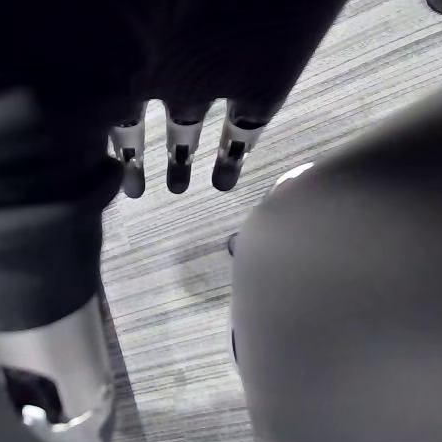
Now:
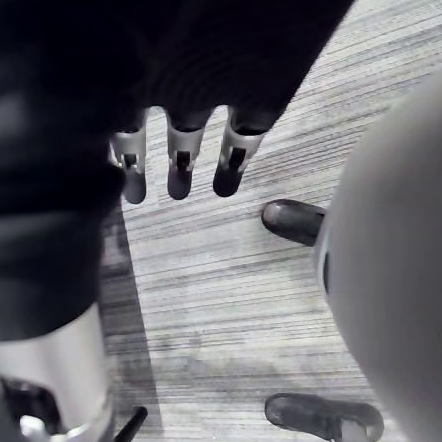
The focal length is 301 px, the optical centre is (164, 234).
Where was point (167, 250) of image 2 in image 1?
[142, 289]
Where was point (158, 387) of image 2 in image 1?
[147, 432]
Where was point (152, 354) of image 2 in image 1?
[137, 398]
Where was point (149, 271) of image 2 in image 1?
[126, 312]
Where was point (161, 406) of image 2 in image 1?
out of view
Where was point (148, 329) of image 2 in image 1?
[131, 372]
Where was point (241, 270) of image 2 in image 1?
[216, 302]
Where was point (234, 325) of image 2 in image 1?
[216, 358]
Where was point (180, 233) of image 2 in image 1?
[154, 271]
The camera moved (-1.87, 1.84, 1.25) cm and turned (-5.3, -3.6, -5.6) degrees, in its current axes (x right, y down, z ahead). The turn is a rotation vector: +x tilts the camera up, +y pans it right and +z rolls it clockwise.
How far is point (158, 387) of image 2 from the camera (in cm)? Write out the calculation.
Match in image 1: (147, 432)
Lens distortion: small
Corrected for the turn = (147, 432) rotated by (5.3, 3.6, 5.6) degrees = (149, 392)
Parallax in x = 149 - 158 = -9 px, too small to triangulate
Depth: about 63.8 cm
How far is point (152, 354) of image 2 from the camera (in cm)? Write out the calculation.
Match in image 1: (137, 398)
Lens distortion: small
Corrected for the turn = (137, 398) rotated by (5.3, 3.6, 5.6) degrees = (143, 361)
Parallax in x = 143 - 152 = -9 px, too small to triangulate
Depth: about 63.9 cm
